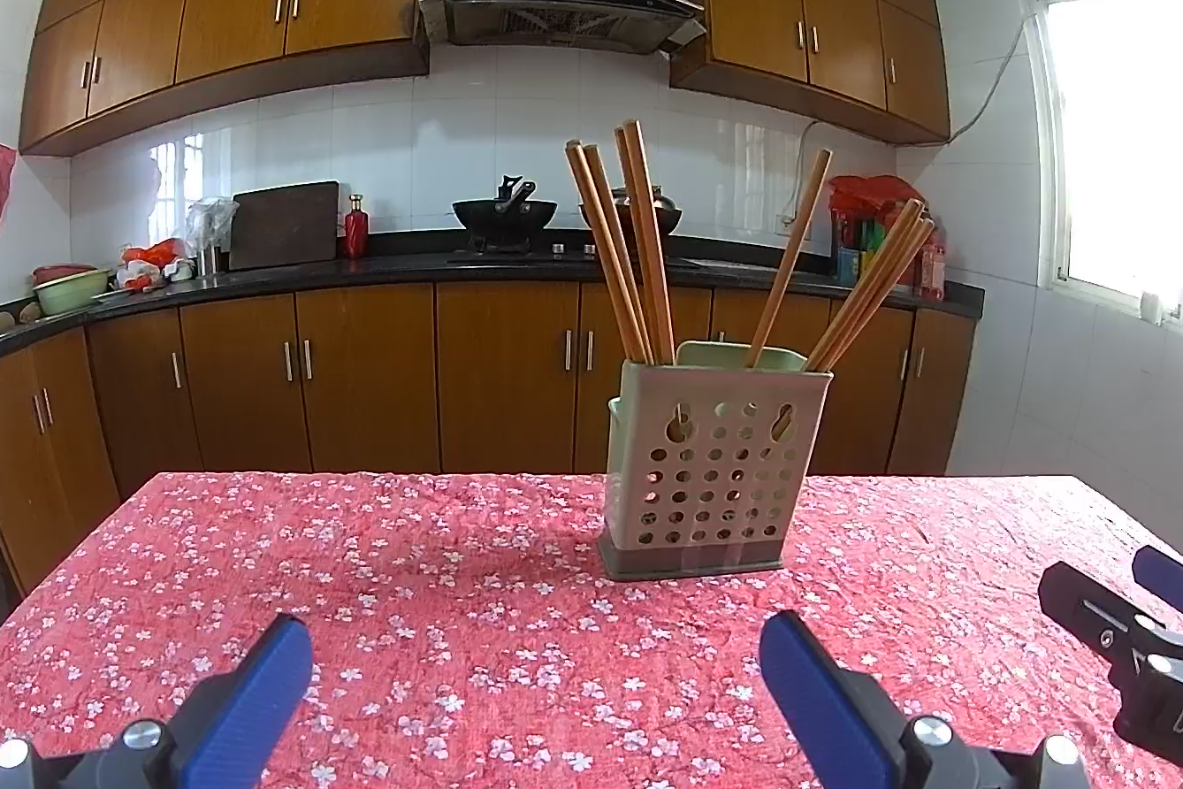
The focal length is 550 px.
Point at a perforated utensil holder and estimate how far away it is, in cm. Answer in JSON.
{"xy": [709, 440], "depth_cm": 30.9}
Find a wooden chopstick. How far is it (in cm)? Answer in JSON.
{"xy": [630, 141], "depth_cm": 19.9}
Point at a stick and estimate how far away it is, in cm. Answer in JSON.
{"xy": [630, 340], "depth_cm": 27.8}
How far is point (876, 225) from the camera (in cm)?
168.4
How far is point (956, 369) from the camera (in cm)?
156.8
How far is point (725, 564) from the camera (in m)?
0.352
